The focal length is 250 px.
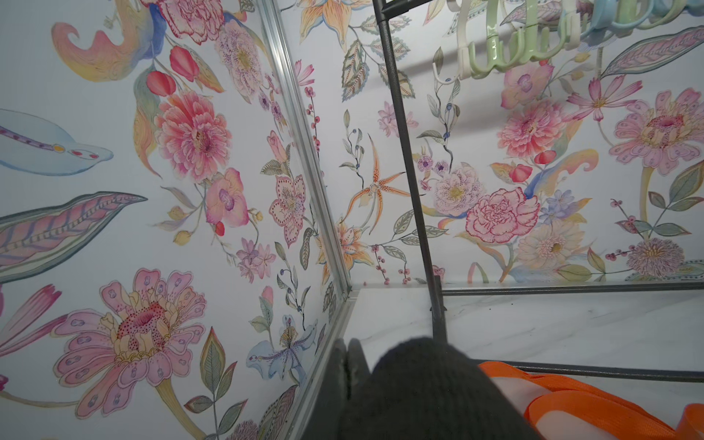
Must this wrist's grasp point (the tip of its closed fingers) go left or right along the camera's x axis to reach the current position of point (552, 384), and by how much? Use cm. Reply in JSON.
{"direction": "right", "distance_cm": 31.5}

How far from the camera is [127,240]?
28.5 centimetres

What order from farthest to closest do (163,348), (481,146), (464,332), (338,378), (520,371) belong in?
(481,146) > (464,332) > (520,371) > (163,348) > (338,378)

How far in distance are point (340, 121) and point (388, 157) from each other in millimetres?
144

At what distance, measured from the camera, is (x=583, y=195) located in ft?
1.74

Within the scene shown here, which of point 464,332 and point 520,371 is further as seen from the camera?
point 464,332

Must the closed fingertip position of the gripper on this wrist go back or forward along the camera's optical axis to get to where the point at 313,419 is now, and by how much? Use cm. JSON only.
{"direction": "back", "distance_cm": 3.3}

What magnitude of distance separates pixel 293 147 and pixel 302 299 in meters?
0.35

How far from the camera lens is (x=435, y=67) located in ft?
1.73

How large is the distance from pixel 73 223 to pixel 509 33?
0.71 m

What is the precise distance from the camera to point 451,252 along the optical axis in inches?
25.88

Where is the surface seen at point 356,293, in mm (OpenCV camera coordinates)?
(23, 220, 731)

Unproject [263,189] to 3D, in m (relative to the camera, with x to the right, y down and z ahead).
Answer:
(-0.173, -0.048, 0.503)

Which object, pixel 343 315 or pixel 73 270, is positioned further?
pixel 343 315

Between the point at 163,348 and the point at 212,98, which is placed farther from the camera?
the point at 212,98

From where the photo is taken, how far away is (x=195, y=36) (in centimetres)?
38.6

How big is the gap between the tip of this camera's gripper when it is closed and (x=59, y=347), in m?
0.31

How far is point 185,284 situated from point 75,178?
16.4cm

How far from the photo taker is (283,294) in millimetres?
533

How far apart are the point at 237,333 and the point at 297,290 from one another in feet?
0.58

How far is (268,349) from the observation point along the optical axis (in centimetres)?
47.6

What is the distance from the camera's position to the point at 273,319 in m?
0.50

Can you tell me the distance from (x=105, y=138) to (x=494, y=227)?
0.72m

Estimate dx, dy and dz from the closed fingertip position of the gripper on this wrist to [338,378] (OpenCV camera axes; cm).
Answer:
(-0.3, -0.5, -2.2)

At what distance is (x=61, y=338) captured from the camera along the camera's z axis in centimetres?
23.1

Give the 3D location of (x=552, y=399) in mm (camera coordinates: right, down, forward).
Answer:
(294, 249, 355)

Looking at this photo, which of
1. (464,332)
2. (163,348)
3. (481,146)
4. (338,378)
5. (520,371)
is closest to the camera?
(338,378)
